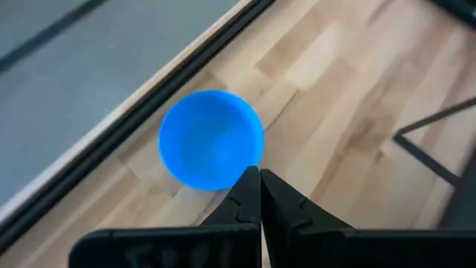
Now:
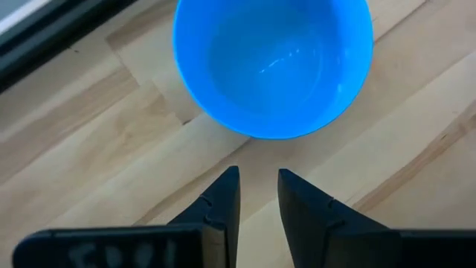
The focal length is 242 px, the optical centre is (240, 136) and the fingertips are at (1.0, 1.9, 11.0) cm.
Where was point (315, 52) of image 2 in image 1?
[237, 135]
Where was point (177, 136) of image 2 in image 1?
[169, 205]
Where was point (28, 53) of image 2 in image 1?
[74, 177]
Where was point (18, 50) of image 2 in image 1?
[68, 178]
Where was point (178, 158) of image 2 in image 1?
[173, 220]
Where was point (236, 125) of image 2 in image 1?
[207, 186]
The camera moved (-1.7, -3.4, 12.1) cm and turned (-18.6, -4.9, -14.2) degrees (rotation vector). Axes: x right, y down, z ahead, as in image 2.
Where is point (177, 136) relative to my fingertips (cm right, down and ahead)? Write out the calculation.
In image 1: (169, 205)
Lens distortion: small
Corrected for the turn = (169, 205) rotated by (18.6, 4.9, 14.2) degrees = (188, 109)
Parallax in y = 109 - 136 = -27 px
Pixels from centre = 109 - 136 = -27 px
Depth = (focal length × move down - pixels from centre × move ahead) / parallax = (242 × (-3.4) - (-27) × 12.1) / (-27) = (-822.8 - (-326.7)) / (-27) = -496.1 / (-27) = 18.4 cm
Right of the camera = (x - centre x) × depth / focal length = (177 - 240) × 18.4 / 242 = -4.8 cm
Down from the camera = (y - centre y) × depth / focal length = (136 - 136) × 18.4 / 242 = 0.0 cm
From the fingertips = (right, down, depth) - fingertips = (-4.8, 0.0, 18.4) - (1.0, 1.9, 11.0) = (-5.8, -1.9, 7.4) cm
Between the fingers? no
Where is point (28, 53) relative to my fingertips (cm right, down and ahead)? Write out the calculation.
In image 1: (74, 177)
Lens distortion: small
Corrected for the turn = (74, 177) rotated by (18.6, 4.9, 14.2) degrees = (104, 60)
Parallax in x = 104 - 28 = 76 px
Pixels from centre = 104 - 240 = -136 px
Depth = (focal length × move right - pixels from centre × move ahead) / parallax = (242 × (-1.7) - (-136) × 12.1) / 76 = (-411.4 - (-1645.6)) / 76 = 1234.2 / 76 = 16.2 cm
Right of the camera ≈ -14.4 cm
Down from the camera ≈ -5.6 cm
From the fingertips = (right, down, depth) - fingertips = (-14.4, -5.6, 16.2) - (1.0, 1.9, 11.0) = (-15.4, -7.5, 5.2) cm
Between the fingers? no
